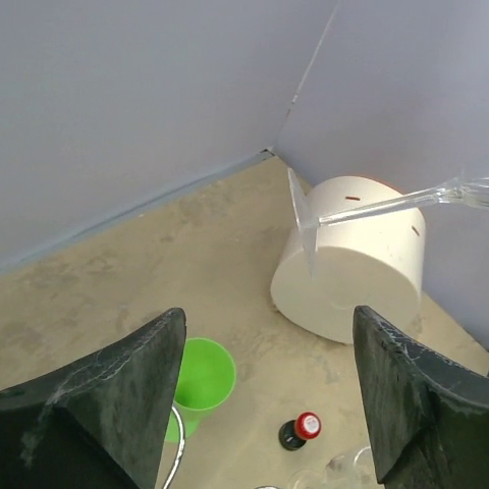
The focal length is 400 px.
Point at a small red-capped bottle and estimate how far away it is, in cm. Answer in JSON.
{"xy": [304, 428], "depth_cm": 54.3}
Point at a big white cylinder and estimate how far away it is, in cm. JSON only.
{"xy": [370, 259], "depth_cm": 54.7}
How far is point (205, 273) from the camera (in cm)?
71.9
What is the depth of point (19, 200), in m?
0.54
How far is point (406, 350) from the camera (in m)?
0.10
